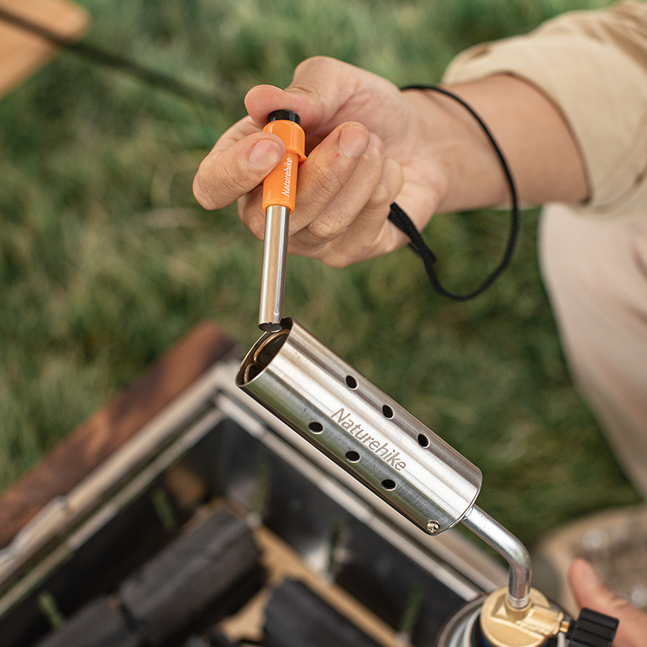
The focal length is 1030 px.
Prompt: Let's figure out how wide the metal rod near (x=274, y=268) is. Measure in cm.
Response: Approximately 0.9 cm

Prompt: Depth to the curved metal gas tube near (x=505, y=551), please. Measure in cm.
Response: Approximately 44.8 cm

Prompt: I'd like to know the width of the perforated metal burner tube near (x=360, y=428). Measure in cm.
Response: Approximately 3.4 cm

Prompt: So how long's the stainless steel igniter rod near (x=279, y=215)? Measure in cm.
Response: Approximately 10.3 cm

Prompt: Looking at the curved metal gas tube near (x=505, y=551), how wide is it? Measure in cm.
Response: Approximately 1.0 cm

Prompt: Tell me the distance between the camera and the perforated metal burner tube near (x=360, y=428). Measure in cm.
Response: Approximately 42.0 cm

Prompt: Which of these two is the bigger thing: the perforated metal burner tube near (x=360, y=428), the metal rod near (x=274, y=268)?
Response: The perforated metal burner tube

